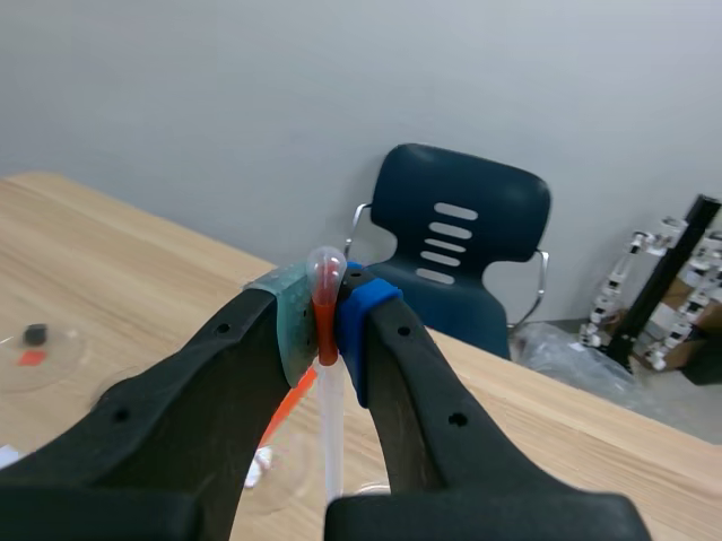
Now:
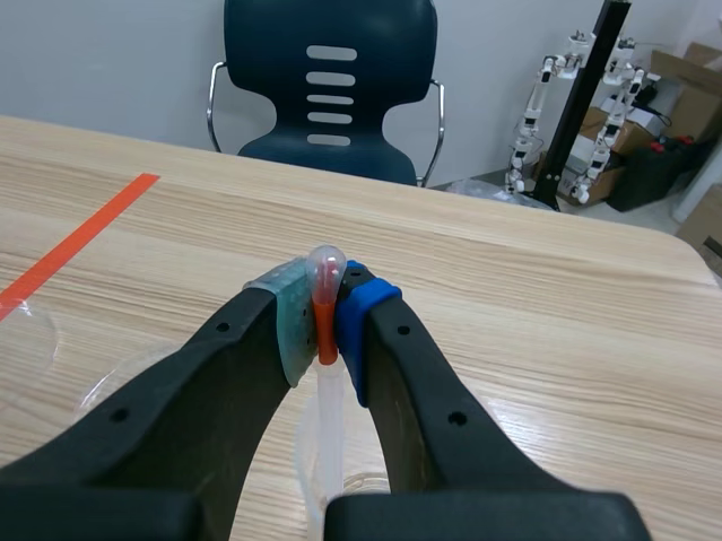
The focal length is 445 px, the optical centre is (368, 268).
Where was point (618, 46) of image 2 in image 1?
[707, 237]
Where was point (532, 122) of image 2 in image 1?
[615, 285]
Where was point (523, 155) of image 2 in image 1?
[602, 312]
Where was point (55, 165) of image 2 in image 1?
hidden
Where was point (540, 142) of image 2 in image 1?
[621, 304]
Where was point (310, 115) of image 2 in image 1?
[423, 253]
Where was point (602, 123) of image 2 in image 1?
[685, 297]
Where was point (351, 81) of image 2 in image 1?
[468, 236]
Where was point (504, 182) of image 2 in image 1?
[578, 331]
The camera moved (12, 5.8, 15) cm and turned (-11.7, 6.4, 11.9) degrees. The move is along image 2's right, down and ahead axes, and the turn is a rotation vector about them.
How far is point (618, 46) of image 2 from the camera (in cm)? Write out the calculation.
Same point in image 1: (707, 237)
Lens distortion: small
With the camera's turn undone = (707, 237) rotated by (11.7, -6.4, -11.9) degrees = (627, 86)
Parallax in y = 86 - 46 = 40 px
Pixels from centre = 86 - 268 = -182 px
Depth = (focal length * move down - pixels from centre * move ahead) / parallax = (445 * 5.8 - (-182) * 15) / 40 = (2581 - (-2730)) / 40 = 5311 / 40 = 132.8 cm
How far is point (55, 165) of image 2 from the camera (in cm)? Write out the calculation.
Same point in image 1: hidden, so can't triangulate
Depth ≈ 42.9 cm
